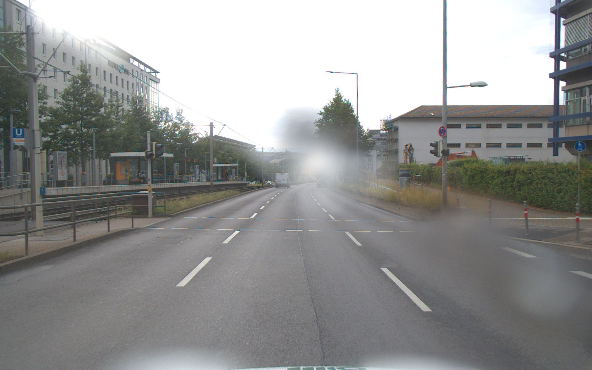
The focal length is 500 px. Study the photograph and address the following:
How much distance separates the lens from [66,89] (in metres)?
72.7

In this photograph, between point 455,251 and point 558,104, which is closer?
point 455,251

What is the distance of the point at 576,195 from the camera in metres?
21.1

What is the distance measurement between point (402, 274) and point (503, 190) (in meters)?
22.2

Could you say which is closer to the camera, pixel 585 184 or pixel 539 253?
pixel 539 253

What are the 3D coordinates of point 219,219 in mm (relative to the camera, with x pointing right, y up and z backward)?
(-3066, -1331, -18640)

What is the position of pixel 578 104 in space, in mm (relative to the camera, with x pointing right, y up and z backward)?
(16814, 4437, -30131)

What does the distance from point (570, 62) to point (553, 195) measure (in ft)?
38.2

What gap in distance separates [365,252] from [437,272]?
2374mm

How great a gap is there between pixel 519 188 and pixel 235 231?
1811 cm

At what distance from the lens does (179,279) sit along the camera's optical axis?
7.60m

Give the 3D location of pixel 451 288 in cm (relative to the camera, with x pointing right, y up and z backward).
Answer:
(216, -146, -714)

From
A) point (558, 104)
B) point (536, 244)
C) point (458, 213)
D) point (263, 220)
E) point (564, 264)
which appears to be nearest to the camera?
point (564, 264)

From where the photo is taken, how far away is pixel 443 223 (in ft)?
58.4

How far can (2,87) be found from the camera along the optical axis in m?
47.2

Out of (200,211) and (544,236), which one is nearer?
(544,236)

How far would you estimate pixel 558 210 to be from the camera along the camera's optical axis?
22.2m

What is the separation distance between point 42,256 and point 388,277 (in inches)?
244

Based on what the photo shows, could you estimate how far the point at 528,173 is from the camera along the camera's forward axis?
2468 cm

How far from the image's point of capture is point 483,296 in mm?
6703

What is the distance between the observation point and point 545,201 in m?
23.5

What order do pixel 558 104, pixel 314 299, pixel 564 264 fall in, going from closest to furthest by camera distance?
pixel 314 299 → pixel 564 264 → pixel 558 104

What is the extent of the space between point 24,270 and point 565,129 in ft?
101
